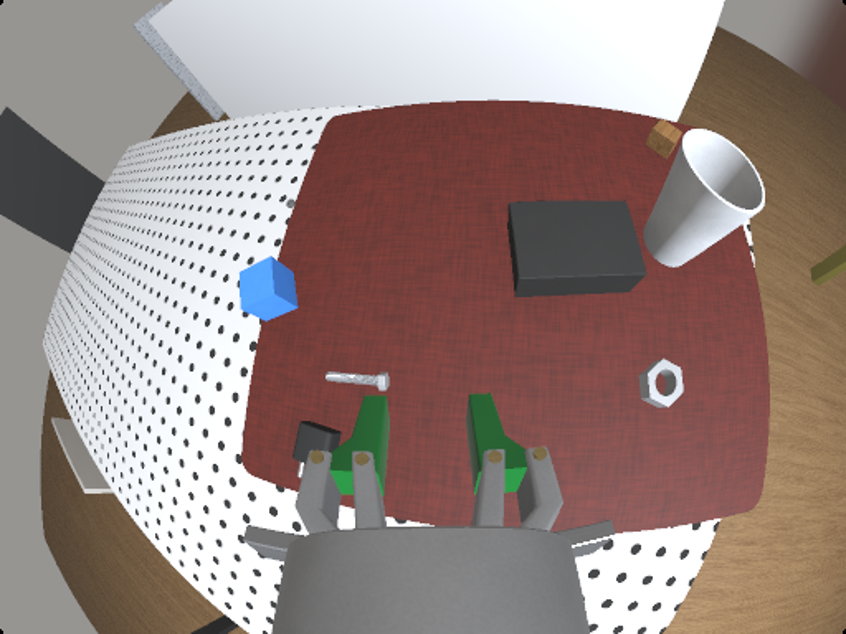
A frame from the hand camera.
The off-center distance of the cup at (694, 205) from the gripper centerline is 178 mm to the right.
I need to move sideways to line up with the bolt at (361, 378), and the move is 51 mm to the left.
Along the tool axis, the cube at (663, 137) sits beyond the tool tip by 219 mm.
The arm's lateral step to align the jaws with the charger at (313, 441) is 87 mm to the left.
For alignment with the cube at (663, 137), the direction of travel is right.
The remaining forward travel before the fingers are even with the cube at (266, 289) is 144 mm.
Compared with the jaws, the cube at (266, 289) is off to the left.
